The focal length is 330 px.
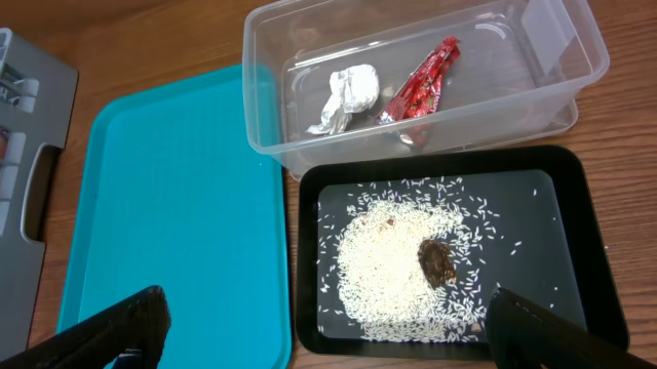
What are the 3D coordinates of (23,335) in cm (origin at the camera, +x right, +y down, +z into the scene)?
(-39.0, 19.7, 42.6)

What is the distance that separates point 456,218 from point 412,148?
87 mm

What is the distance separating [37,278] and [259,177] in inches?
13.56

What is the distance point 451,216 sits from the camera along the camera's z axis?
349 mm

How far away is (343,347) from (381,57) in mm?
347

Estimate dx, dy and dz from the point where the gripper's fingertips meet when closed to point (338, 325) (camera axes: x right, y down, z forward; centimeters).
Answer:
(1.3, 11.2, 24.8)

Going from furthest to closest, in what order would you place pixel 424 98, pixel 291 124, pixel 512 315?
pixel 291 124 > pixel 424 98 > pixel 512 315

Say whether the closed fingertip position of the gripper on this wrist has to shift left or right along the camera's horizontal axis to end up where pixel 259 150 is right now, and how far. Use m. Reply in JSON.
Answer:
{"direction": "left", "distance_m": 0.063}

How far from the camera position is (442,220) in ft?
1.147

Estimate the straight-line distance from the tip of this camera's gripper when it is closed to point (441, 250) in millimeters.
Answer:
260

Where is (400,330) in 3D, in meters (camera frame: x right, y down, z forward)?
(0.074, 0.145, 0.326)

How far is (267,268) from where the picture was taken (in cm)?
38.1

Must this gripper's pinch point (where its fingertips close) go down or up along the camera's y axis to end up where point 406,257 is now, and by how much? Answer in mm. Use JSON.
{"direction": "down", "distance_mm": 42}

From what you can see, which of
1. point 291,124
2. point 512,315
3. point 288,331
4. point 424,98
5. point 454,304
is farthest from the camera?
point 291,124

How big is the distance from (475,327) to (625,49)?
34.5 centimetres

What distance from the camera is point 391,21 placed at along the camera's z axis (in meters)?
0.411

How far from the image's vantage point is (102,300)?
0.421 metres

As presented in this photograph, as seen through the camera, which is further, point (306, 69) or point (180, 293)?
point (306, 69)

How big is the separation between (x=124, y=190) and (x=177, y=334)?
0.220 metres

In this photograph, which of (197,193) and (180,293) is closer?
(180,293)

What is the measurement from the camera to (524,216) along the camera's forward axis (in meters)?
0.332

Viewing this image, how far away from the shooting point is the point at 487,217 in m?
0.340

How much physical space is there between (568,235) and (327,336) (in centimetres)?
25.5

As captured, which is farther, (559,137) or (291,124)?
(291,124)

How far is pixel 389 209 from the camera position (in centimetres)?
36.7

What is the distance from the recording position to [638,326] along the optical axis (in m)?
0.284

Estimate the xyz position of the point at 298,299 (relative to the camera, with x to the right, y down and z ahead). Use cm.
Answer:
(-2.7, 11.5, 32.8)
